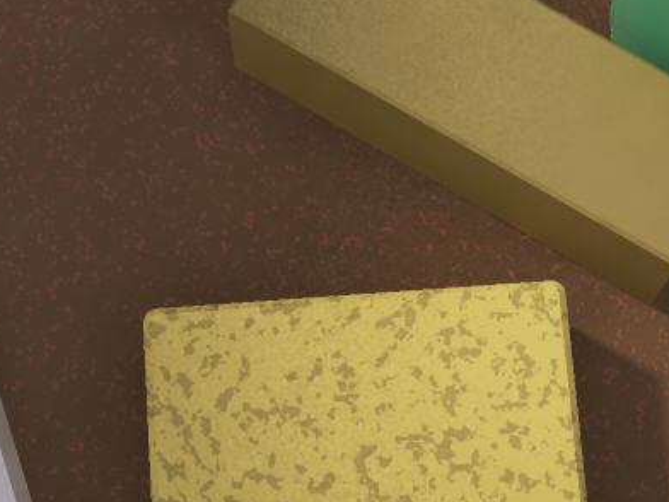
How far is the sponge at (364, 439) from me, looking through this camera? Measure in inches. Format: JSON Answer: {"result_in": 19.7}
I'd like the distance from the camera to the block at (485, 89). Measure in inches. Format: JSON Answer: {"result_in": 20.2}
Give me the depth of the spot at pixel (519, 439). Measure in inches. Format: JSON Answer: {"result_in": 19.7}
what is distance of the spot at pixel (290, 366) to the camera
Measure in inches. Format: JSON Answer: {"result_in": 19.9}
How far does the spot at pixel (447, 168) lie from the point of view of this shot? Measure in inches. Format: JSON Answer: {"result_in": 21.1}
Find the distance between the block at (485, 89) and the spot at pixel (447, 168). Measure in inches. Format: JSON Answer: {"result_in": 1.2}
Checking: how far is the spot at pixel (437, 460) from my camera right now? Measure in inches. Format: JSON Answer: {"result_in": 19.7}
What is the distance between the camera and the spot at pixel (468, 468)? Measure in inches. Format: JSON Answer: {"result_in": 19.6}
